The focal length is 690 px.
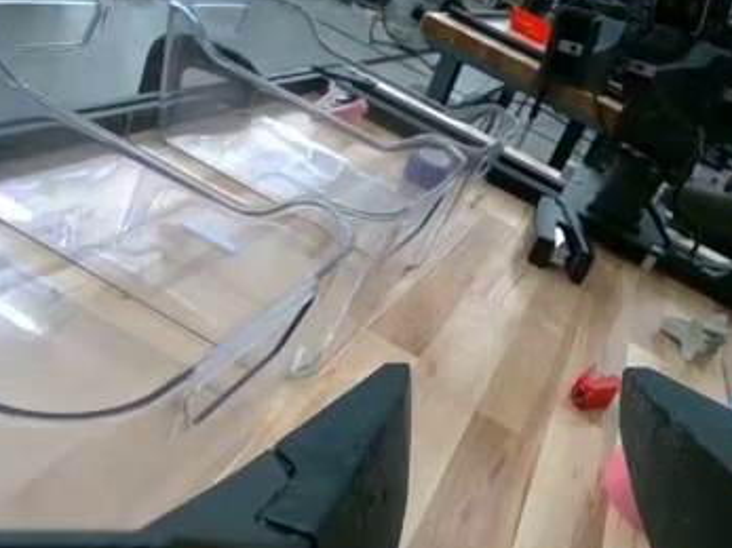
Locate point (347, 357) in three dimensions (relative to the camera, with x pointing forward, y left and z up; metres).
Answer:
(0.397, 0.010, -0.048)

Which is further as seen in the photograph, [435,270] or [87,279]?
[435,270]

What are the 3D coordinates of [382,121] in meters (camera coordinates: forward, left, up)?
(0.796, -0.022, 0.176)

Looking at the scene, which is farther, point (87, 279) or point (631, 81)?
point (631, 81)

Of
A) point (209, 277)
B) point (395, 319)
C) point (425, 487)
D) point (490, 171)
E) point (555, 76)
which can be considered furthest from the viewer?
point (490, 171)

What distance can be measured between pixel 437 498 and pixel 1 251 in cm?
25.4

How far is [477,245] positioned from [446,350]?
0.19m

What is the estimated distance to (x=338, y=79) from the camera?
2.683ft

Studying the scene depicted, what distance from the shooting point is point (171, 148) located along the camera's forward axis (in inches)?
21.53

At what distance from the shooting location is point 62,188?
1.457 ft

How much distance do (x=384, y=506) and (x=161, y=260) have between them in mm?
354

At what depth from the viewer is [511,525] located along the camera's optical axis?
32.3 cm

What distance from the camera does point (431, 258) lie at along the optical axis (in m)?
0.55

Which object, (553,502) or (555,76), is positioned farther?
(555,76)

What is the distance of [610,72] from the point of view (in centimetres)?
55.2

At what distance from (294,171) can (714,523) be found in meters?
0.54

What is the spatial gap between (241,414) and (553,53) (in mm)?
411

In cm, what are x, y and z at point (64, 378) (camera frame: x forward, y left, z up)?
(31.6, 13.0, -4.6)

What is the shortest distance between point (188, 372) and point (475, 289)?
261 millimetres

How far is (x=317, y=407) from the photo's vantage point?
1.158ft

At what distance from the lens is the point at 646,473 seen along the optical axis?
3.52 inches

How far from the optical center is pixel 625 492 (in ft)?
1.19

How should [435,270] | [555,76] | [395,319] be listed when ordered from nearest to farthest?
[395,319] → [435,270] → [555,76]
